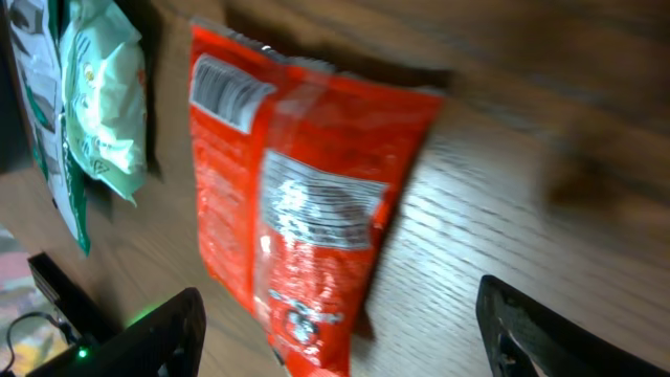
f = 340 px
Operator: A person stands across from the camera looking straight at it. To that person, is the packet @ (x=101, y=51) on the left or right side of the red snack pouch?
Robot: right
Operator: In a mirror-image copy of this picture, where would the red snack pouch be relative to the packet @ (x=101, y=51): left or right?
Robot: left
